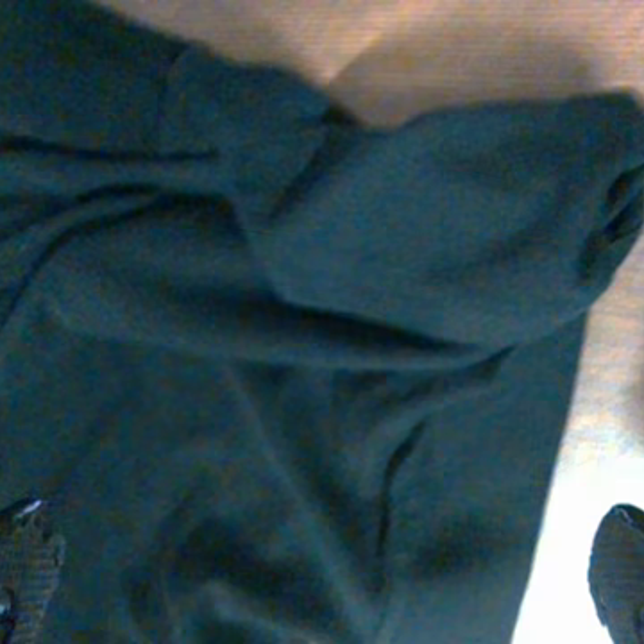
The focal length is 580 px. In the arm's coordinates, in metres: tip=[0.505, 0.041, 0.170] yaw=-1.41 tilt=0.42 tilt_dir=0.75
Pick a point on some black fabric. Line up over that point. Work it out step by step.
Black fabric: at (163, 303)
Where the gripper would land: (414, 373)
Offset right in the image ≈ -0.122 m
Offset up in the image ≈ 0.028 m
Image right, in the arm's axes = (cos(yaw), sin(yaw)) = (cos(-1.41), sin(-1.41)) = (0.160, -0.987)
Image up, in the arm's axes = (-sin(yaw), cos(yaw)) = (0.987, 0.160)
Move = offset right × image right + offset up × image up = -0.122 × (0.160, -0.987) + 0.028 × (0.987, 0.160) = (0.008, 0.125) m
Goal = tip + move = (0.505, 0.041) + (0.008, 0.125) = (0.513, 0.166) m
Distance to move = √(0.008² + 0.125²) = 0.125 m
Lined up before the move (within 0.02 m)? 0.125 ≥ 0.02, so no
